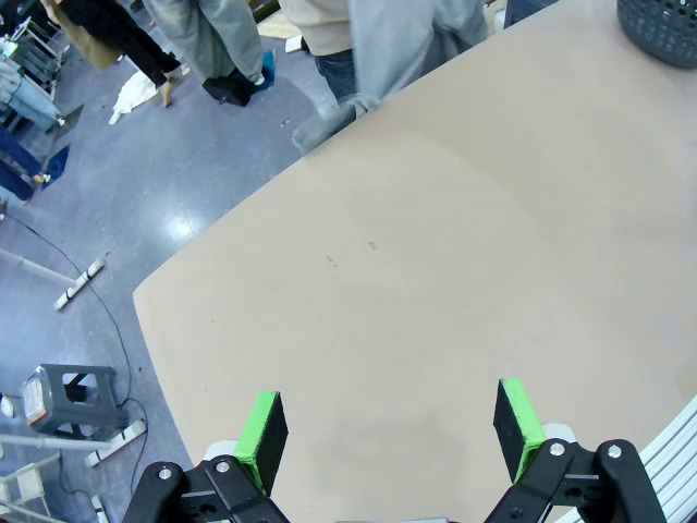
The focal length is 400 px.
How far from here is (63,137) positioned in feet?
8.45

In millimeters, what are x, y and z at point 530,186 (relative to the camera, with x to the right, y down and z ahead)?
(232, -101, 455)

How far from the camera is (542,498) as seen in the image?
7.0 centimetres

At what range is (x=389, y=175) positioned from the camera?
52.0cm

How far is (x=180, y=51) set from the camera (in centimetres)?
173.7

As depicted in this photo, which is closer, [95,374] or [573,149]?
[573,149]

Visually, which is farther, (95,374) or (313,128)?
(95,374)

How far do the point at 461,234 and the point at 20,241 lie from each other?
334.4 cm

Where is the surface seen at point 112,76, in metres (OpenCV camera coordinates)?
(-1.949, -1.576, 2.600)

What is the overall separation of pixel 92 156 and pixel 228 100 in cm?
120.8

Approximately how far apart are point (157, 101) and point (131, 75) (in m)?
0.65

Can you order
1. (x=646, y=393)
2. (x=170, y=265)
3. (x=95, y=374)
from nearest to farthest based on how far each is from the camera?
(x=646, y=393)
(x=170, y=265)
(x=95, y=374)

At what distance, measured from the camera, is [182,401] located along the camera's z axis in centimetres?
51.1

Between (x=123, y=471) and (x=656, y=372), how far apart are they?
2.02 meters

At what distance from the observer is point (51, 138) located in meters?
2.67

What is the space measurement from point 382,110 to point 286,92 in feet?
4.93

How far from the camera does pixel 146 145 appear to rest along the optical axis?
209.1 centimetres

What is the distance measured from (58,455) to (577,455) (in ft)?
8.37

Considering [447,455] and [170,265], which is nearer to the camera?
[447,455]

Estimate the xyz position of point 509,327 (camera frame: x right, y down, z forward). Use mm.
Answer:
(182, 68, 415)

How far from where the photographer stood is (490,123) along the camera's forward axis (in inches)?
19.65

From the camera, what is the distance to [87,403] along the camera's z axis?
1.63m

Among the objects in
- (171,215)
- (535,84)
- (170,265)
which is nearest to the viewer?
(535,84)
